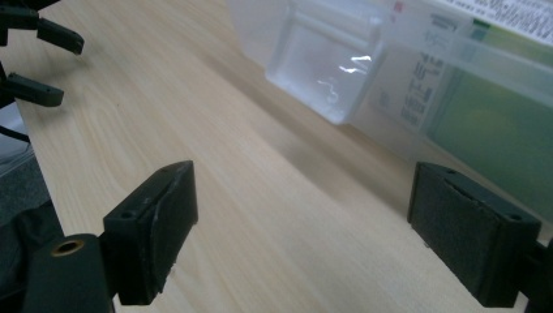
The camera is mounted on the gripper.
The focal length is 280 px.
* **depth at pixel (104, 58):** 12.9 inches
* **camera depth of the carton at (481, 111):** 5.4 inches
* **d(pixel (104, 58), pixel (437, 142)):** 13.8 inches
